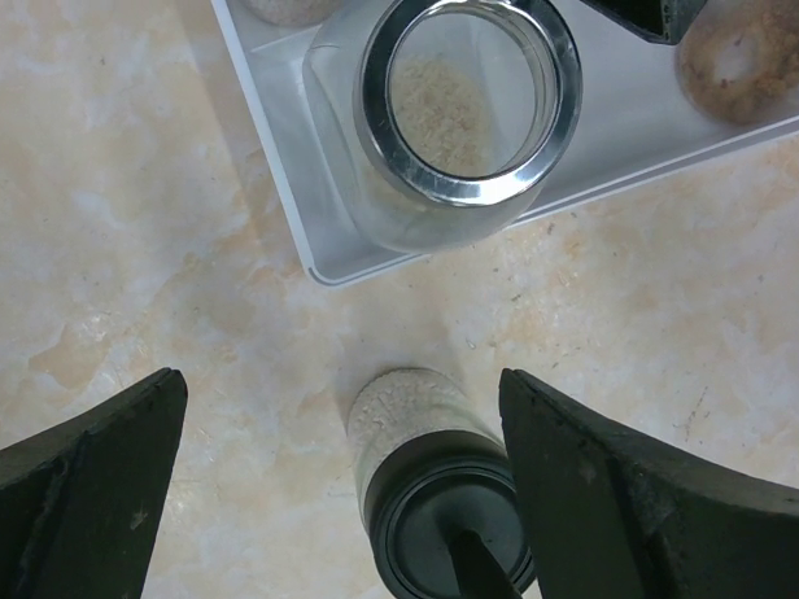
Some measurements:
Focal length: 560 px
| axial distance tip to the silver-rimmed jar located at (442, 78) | 78 mm |
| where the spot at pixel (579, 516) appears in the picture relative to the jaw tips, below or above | below |
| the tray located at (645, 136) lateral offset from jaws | 152 mm to the right |
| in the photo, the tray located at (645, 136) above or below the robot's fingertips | above |
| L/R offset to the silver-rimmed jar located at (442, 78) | 30 mm to the right |
